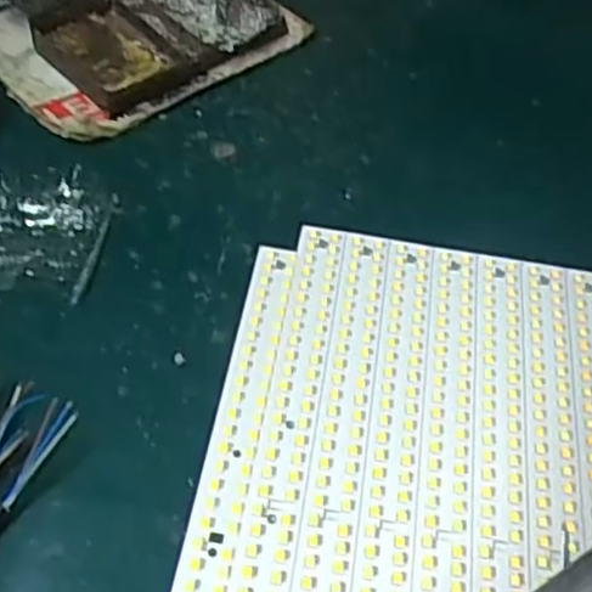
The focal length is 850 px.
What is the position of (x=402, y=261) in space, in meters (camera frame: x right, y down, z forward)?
(0.043, -0.014, 0.344)

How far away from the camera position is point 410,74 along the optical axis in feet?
1.40

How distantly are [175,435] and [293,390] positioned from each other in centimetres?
4.5

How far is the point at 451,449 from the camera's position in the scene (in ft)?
0.95

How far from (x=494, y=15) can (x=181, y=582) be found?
14.03 inches

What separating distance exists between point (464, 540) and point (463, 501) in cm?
1.3

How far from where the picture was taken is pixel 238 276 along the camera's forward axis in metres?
0.33

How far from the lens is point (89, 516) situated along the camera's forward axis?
268mm

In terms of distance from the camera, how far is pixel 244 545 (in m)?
0.26

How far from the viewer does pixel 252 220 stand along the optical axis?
353 mm

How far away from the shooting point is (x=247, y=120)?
1.291 ft

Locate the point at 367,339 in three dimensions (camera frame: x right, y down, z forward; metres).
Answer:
(0.027, 0.016, 0.317)

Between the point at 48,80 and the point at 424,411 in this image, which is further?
the point at 48,80

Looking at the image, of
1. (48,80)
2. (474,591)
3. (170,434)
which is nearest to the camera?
(474,591)

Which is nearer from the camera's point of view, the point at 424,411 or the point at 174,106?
the point at 424,411

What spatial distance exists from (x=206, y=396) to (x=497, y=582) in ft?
0.37

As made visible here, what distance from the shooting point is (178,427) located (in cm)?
28.8

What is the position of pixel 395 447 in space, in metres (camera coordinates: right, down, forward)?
(0.034, 0.052, 0.289)

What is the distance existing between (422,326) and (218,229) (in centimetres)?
9.3

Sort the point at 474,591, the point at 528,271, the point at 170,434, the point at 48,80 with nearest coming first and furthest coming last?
the point at 474,591 → the point at 170,434 → the point at 528,271 → the point at 48,80

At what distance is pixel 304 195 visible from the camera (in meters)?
0.36

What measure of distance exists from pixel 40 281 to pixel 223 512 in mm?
114

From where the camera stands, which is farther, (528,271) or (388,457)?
(528,271)
